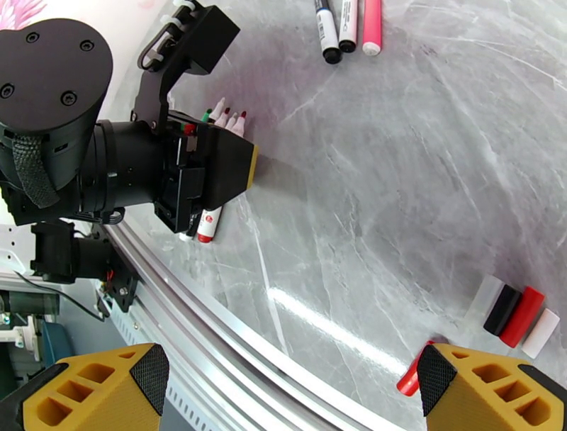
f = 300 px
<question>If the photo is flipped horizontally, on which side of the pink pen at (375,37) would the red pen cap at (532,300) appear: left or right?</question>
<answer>Left</answer>
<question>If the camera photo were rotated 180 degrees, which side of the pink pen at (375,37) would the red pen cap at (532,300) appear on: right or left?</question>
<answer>Left</answer>
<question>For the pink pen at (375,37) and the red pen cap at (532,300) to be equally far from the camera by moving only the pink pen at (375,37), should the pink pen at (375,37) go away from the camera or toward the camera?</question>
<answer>Toward the camera</answer>
